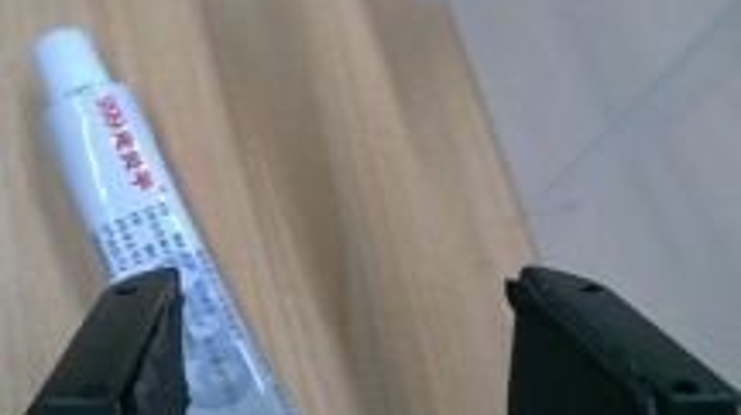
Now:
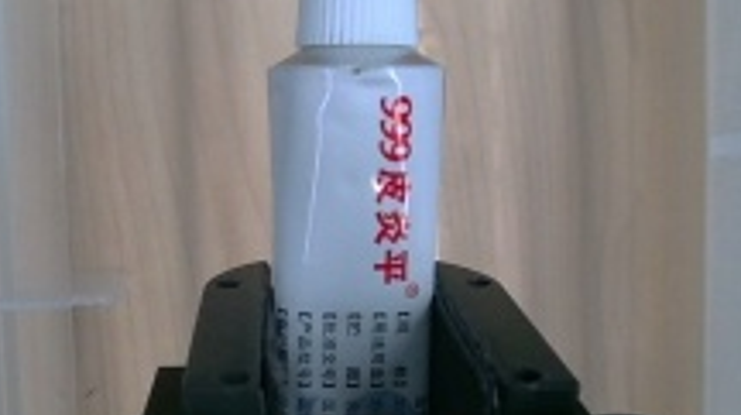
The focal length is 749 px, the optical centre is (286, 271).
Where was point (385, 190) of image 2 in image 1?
moved
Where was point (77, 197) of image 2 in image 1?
[494, 139]
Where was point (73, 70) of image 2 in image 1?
[454, 28]
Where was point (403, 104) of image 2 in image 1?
moved
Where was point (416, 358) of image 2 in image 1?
moved
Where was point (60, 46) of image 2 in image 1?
[435, 9]
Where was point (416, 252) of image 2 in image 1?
moved
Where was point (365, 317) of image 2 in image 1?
moved
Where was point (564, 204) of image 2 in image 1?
out of view
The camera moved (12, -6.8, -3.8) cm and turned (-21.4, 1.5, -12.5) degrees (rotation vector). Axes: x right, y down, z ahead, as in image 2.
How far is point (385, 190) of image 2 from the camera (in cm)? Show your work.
In image 1: it moved, so can't triangulate
Depth ≈ 9.0 cm
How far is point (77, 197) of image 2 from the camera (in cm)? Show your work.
In image 1: (494, 139)
Lens distortion: small
Without the rotation = (494, 139) rotated by (21.4, -1.5, 12.5) degrees = (560, -124)
Disparity in x = 560 − 77 = 483 px
Pixels from centre = 560 − 286 = 274 px
Depth = (focal length × move right − pixels from centre × move ahead) ÷ disparity = (749 × 12 − 274 × (-3.8)) ÷ 483 = (8988 − (-1041.2)) ÷ 483 = 10029.2 ÷ 483 = 20.8 cm
